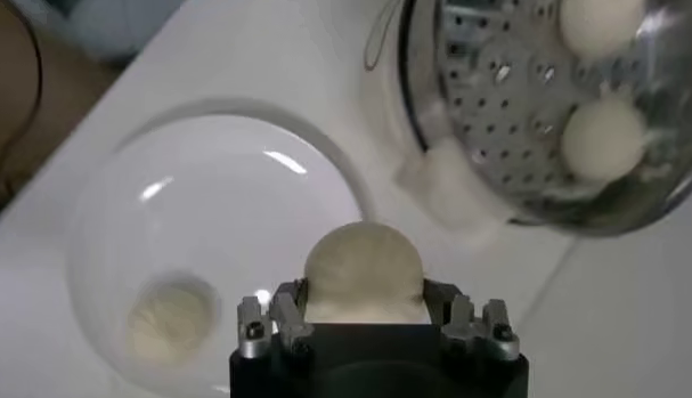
Distance of point (102, 75) from the lens?
A. 177.9 cm
B. 50.4 cm
C. 94.7 cm
D. 26.8 cm
Answer: C
What's the range from the camera to point (637, 110)?
A. 54.4 cm
B. 79.0 cm
C. 37.5 cm
D. 25.9 cm
Answer: C
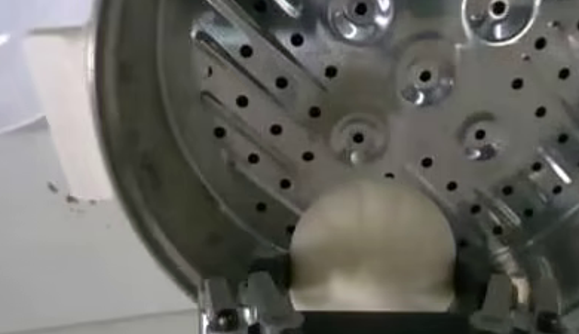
Distance of point (348, 132) from the lens?
A. 27.9 cm
B. 15.1 cm
Answer: A
What's the range from the camera to point (76, 118)?
A. 13.7 cm
B. 37.2 cm
C. 22.6 cm
Answer: C
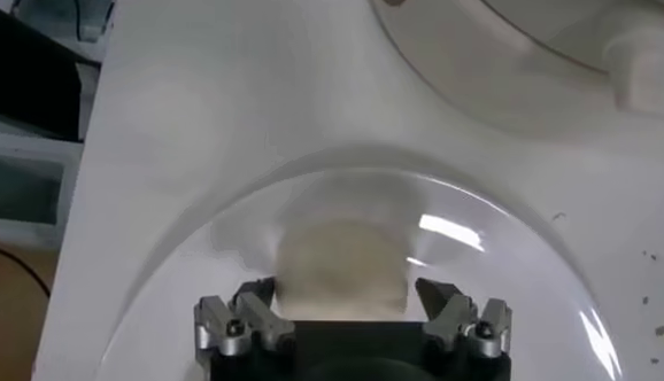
Distance of point (363, 176) from the lens?
A. 86.2 cm
B. 45.0 cm
C. 23.4 cm
Answer: C
What's the range from the camera to point (655, 341)?
A. 55.1 cm
B. 25.5 cm
C. 11.8 cm
Answer: B
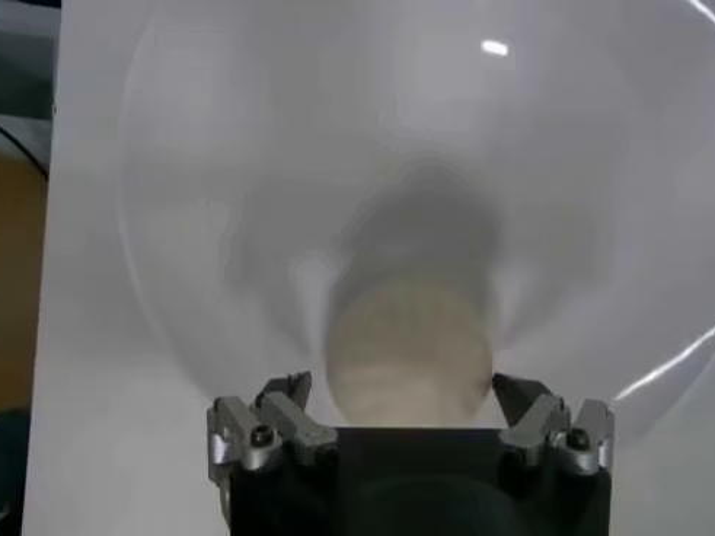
Distance of point (286, 69) from the lens?
A. 12.3 cm
B. 24.0 cm
Answer: B
What's the range from the camera to point (261, 363)?
A. 46.6 cm
B. 24.8 cm
C. 7.0 cm
D. 13.2 cm
Answer: B
